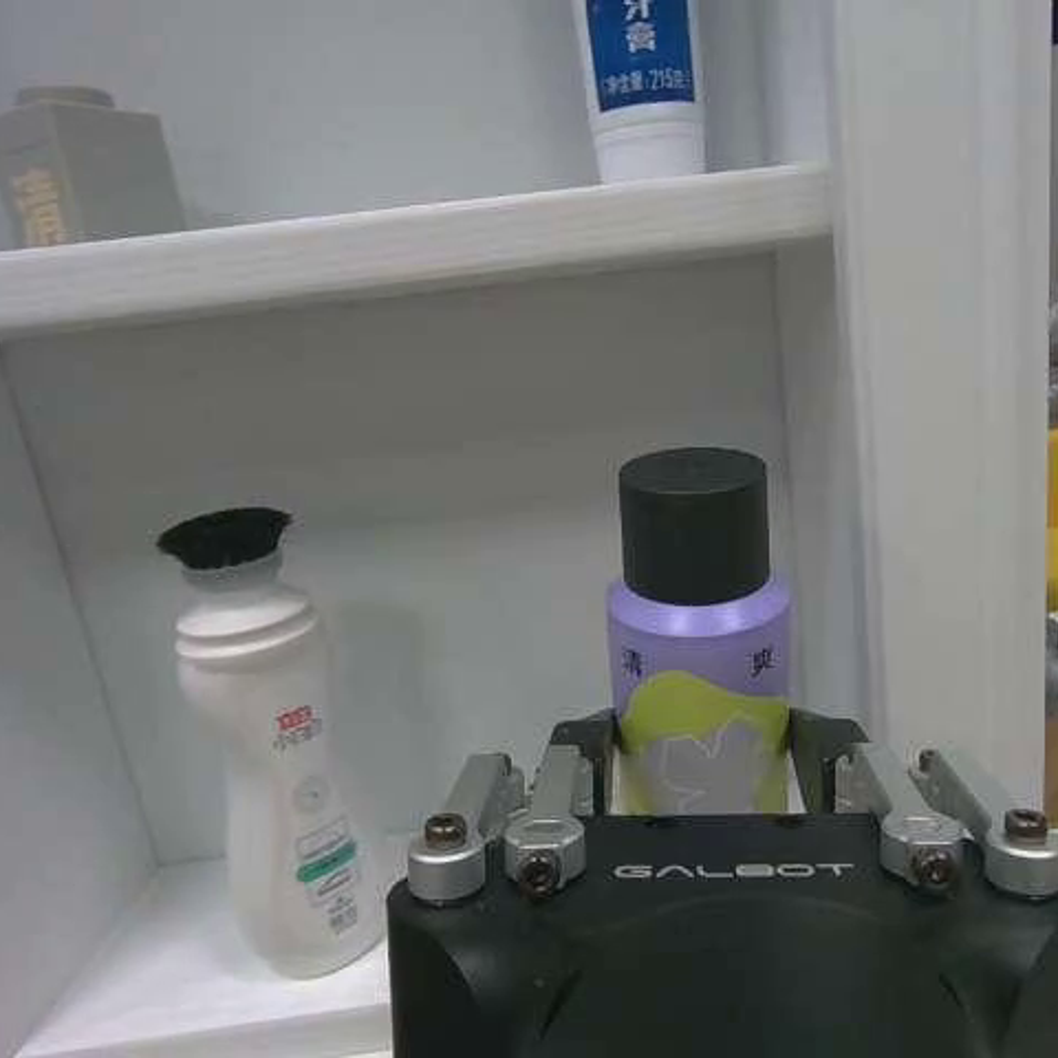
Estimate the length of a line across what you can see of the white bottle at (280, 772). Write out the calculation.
True size: about 14.7 cm
Opposite edges: (217, 512), (328, 970)
Size in pixels = sqrt((328 - 217)^2 + (970 - 512)^2) = 471 px
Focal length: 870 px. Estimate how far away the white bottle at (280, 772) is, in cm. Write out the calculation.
Depth = focal length * true size / size in pixels = 870 * 14.7 / 471 = 27.2 cm
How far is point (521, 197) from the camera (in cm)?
21.6
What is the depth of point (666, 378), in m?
0.31
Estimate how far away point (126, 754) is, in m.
0.33
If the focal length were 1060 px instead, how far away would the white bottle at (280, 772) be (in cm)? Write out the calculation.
Depth = focal length * true size / size in pixels = 1060 * 14.7 / 471 = 33.1 cm
